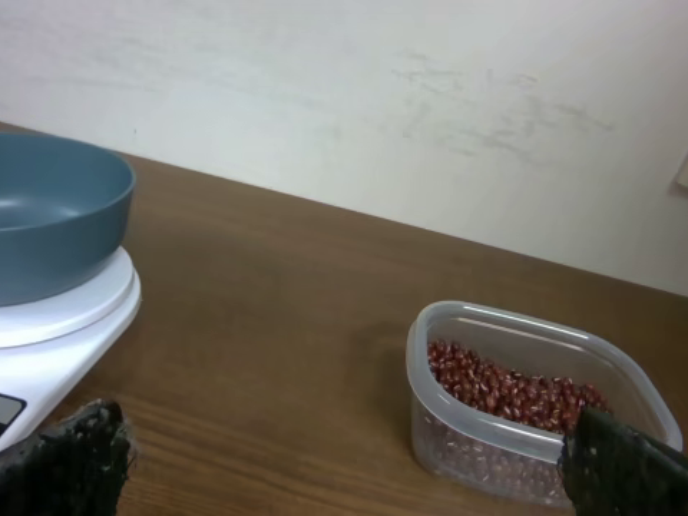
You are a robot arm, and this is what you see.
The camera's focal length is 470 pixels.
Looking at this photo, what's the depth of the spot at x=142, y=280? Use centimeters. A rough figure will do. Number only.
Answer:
41
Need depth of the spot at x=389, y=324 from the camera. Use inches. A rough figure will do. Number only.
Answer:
17
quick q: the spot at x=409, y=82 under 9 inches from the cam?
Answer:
No.
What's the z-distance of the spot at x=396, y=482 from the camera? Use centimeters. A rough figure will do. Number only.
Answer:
29
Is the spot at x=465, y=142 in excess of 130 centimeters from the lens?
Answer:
No.
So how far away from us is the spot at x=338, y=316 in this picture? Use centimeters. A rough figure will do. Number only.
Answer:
42
